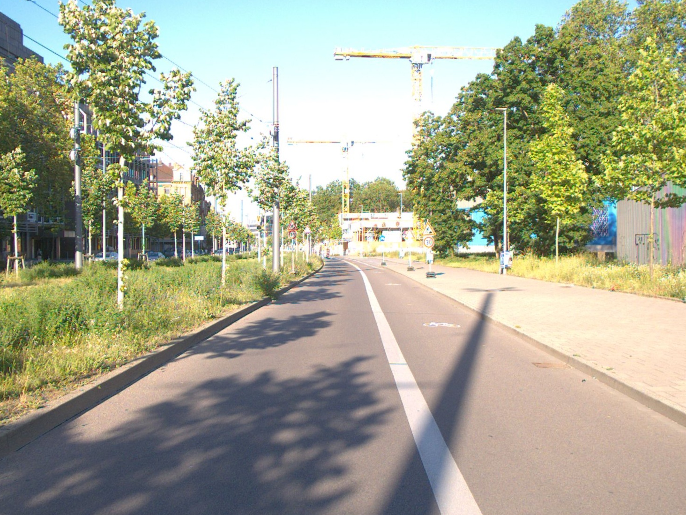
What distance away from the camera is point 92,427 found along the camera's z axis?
6.51 meters

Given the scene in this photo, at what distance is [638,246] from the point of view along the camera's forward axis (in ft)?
152

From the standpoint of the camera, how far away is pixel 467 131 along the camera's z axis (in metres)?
64.6

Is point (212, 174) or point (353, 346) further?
point (212, 174)

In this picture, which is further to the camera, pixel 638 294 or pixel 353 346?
pixel 638 294

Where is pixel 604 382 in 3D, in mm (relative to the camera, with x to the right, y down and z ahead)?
(3208, 1452, 9417)

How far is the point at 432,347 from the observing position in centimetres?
1232

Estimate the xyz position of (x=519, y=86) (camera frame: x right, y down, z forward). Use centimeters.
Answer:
(1265, -1173, 5466)

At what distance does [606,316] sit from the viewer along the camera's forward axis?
16196 mm

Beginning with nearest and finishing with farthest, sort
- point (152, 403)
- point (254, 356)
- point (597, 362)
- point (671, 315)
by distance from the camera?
point (152, 403), point (597, 362), point (254, 356), point (671, 315)

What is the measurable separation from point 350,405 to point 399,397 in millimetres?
777

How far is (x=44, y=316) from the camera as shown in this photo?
10.9 metres

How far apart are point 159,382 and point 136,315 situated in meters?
3.42

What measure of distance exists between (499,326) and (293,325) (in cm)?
442

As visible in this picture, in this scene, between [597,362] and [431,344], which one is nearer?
[597,362]

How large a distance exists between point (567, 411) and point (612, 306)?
38.7 ft

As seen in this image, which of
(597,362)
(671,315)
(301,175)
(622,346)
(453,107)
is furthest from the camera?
(453,107)

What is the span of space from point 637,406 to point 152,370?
5595mm

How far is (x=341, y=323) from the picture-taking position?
51.6 ft

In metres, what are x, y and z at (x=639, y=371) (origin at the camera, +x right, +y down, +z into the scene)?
(3.63, 1.33, 9.42)

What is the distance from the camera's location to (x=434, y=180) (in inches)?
2753

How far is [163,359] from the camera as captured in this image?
32.6 ft

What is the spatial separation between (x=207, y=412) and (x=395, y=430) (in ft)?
5.87
